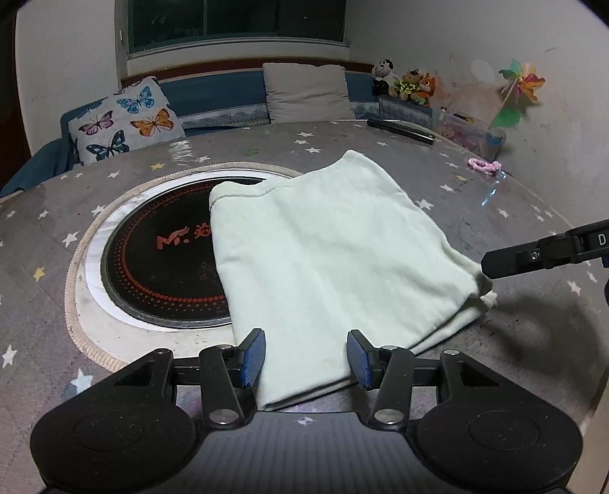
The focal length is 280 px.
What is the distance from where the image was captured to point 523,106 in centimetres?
101.5

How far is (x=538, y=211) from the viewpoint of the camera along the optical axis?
37.6 centimetres

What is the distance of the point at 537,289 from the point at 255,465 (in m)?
0.317

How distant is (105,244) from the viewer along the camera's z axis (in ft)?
0.810

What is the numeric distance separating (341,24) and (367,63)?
694 mm

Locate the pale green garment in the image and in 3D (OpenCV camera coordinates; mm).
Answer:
(327, 243), at (15, -17, 214)

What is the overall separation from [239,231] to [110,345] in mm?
138

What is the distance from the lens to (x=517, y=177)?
1268 millimetres

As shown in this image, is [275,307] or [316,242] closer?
[275,307]

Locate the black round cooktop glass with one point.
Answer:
(160, 243)

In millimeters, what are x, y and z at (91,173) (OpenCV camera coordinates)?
(-389, -167, 378)

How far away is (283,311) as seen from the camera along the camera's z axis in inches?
6.98

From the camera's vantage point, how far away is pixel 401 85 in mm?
1724

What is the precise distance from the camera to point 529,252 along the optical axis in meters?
0.138

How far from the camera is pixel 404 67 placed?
1721 millimetres

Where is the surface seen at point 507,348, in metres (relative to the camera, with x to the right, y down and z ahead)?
(0.160, 0.066, 0.179)

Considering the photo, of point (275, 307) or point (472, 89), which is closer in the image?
point (275, 307)

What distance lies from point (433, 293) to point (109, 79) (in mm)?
2111

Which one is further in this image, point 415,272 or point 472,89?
point 472,89
